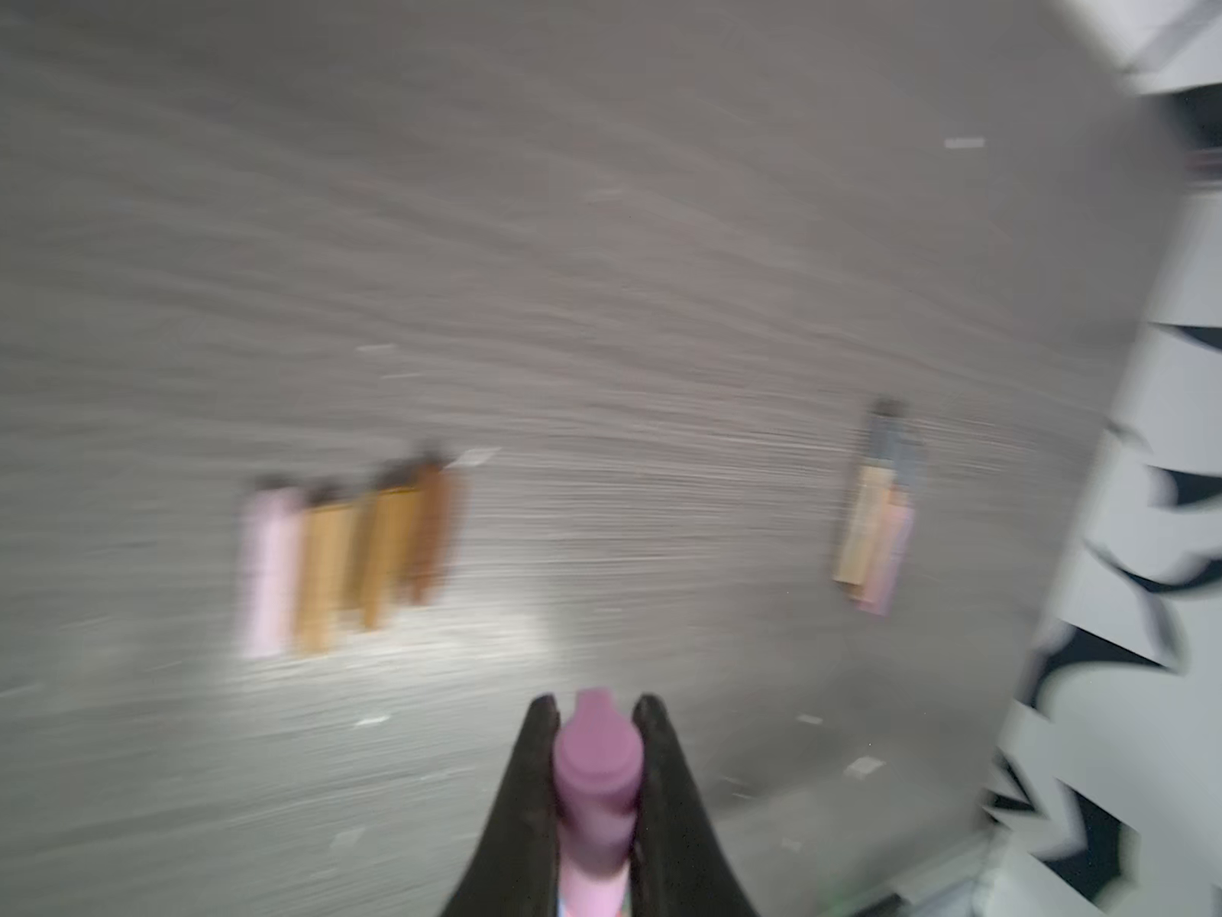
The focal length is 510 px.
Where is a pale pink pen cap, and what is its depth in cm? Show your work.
Location: (596, 746)
Opposite edges: (559, 802), (636, 802)
Apparent size = 636 − 559 = 77 px
Real size ≈ 1.1 cm
Distance = focal length × real size / apparent size = 510 × 1.1 / 77 = 7.3 cm
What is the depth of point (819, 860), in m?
0.443
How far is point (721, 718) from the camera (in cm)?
34.0
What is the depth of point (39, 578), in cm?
16.6
